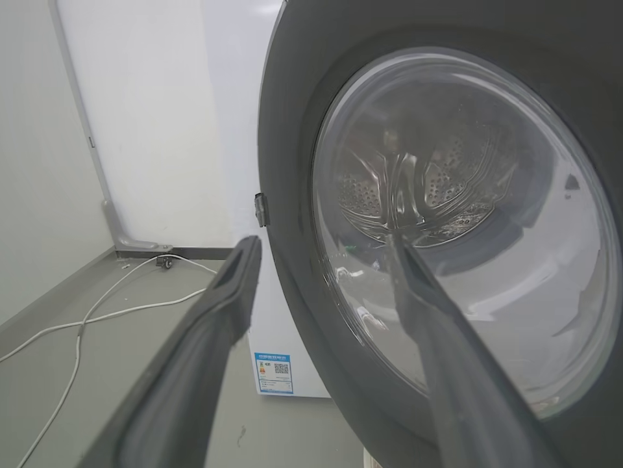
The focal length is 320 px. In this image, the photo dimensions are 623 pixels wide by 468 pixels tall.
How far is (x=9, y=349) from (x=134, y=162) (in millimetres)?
640

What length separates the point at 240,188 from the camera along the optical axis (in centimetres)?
47.0

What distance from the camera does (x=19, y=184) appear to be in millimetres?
858

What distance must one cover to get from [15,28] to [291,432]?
1.190 m

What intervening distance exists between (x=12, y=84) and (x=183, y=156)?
454mm

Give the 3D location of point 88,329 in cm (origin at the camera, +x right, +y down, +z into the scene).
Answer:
(-64.4, 27.5, 94.2)

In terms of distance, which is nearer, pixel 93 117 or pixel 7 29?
pixel 7 29

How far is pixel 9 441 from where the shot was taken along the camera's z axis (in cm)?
64.0

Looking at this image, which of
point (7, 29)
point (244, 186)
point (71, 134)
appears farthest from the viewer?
point (71, 134)

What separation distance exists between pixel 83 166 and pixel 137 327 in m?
0.563

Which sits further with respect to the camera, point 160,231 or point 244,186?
point 160,231

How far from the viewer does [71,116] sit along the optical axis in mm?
995

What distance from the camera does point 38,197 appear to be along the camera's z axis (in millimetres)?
917

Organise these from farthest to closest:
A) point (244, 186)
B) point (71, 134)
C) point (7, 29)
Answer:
point (71, 134) → point (7, 29) → point (244, 186)

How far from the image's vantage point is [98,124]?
1.051m

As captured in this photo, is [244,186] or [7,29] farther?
[7,29]

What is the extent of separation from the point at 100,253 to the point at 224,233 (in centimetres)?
43.8

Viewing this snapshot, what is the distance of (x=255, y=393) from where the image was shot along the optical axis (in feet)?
2.331

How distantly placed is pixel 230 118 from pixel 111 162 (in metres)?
0.892

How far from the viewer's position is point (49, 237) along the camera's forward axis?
96.1 centimetres

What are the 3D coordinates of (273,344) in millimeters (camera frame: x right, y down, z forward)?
(-71, 206, 604)

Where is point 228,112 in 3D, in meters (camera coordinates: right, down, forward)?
(-0.112, -0.165, 0.429)

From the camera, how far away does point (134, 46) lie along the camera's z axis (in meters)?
0.930
